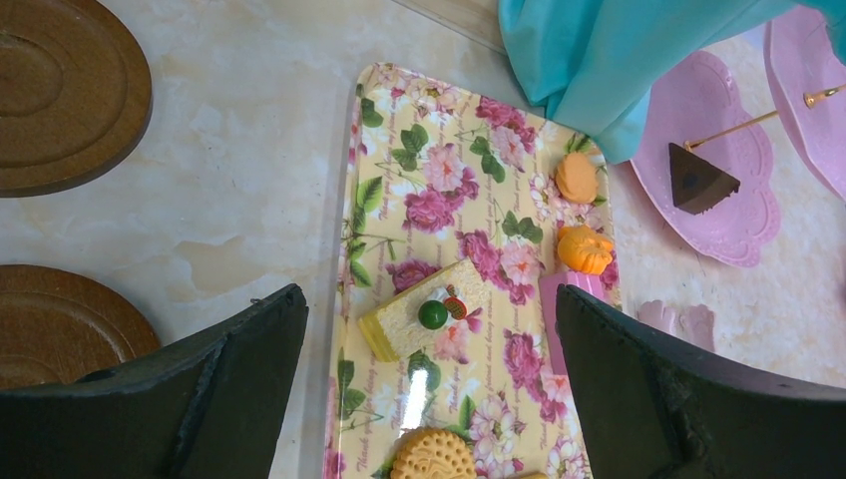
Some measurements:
What horizontal direction, left or right, takes the orange pumpkin snack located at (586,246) to the yellow cake slice in this picture?
(a) left
(b) right
(a) left
In this wrist-camera shot, is the orange cookie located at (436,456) to the right or the left of the orange pumpkin snack?
(a) right
(b) left
(b) left
Does the floral tray located at (453,197) sit left of your fingertips?
(a) Yes
(b) No
(b) No
relative to the orange cookie, is the orange pumpkin snack down or up in the photo
(a) up
(b) down
(a) up
To be placed on the floral tray located at (453,197), does the orange cookie have to go down or up in the frame?
(a) down
(b) up
(b) up
Hey, in this wrist-cam shot, is the yellow cake slice down or up from the orange pumpkin snack?
(a) up
(b) down
(b) down
